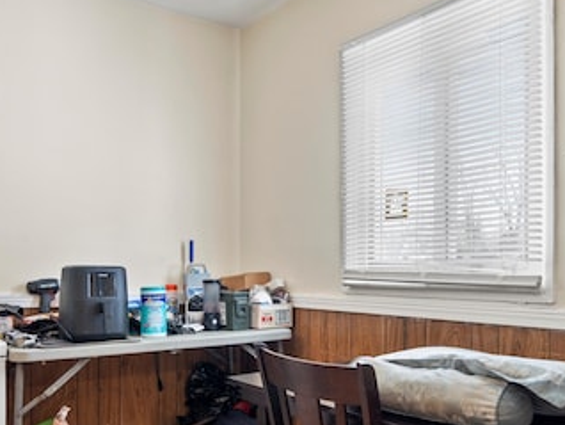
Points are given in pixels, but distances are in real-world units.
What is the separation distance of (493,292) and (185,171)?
1856 millimetres

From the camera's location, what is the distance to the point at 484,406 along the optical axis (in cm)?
137

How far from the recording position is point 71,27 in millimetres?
3022

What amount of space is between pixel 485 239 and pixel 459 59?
671 millimetres

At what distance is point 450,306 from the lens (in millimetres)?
2178

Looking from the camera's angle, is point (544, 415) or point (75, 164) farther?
point (75, 164)

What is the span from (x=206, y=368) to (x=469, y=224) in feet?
5.40

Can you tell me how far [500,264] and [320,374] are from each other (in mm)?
905

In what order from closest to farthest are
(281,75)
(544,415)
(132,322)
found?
(544,415) < (132,322) < (281,75)

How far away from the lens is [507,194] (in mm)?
2055

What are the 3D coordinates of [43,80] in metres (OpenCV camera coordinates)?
(-1.12, -0.61, 2.91)

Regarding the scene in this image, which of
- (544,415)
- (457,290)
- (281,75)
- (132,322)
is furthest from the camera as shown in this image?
(281,75)

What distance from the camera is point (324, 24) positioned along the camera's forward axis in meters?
2.96

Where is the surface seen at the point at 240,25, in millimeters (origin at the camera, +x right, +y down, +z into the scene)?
(-238, -1062, 3562)

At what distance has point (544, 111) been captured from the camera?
194 centimetres

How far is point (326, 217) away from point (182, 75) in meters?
1.18

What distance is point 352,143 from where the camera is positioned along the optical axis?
2747mm

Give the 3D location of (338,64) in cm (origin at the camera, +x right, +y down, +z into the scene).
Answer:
(26, -68, 285)

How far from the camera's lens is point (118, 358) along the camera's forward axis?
2.94m

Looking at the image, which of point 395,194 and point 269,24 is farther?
point 269,24

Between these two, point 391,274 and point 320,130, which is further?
point 320,130

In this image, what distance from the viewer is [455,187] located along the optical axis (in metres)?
2.25

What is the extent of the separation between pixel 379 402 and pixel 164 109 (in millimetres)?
2283
